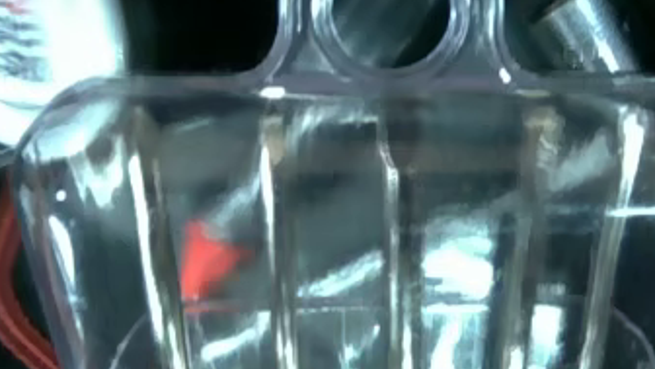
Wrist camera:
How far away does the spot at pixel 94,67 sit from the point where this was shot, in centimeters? roughly 10.1 cm
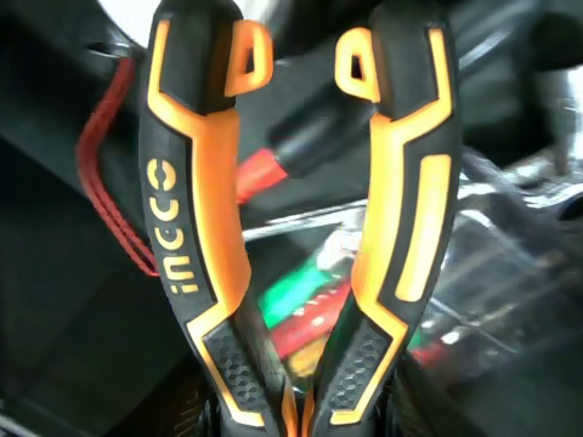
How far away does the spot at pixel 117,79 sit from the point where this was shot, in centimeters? roughly 12.8 cm
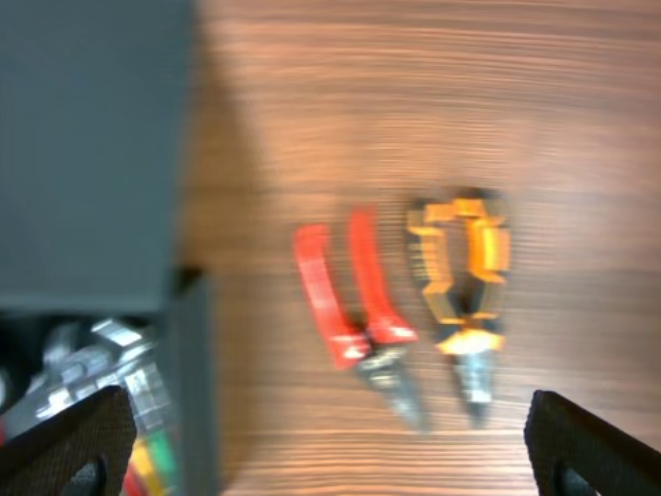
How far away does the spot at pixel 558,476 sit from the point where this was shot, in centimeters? roughly 8.3 cm
